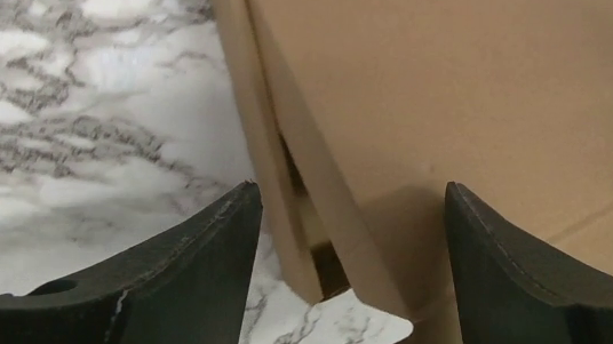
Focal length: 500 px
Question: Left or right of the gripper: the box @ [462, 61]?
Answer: right

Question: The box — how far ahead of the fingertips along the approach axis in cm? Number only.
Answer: 5.6

